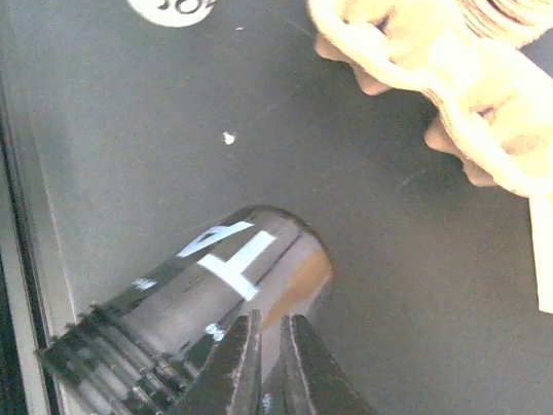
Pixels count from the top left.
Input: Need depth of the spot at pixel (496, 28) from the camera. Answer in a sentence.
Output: The depth is 28.6 cm.
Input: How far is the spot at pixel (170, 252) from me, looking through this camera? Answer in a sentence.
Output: I'd estimate 22.3 cm.
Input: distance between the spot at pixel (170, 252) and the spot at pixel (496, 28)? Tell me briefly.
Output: Somewhere around 27.2 cm.
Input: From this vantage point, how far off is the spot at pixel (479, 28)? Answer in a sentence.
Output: I'd say 29.1 cm.
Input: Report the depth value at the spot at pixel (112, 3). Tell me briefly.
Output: Roughly 25.7 cm from the viewpoint.
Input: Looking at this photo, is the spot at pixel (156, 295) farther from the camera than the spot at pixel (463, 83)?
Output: No
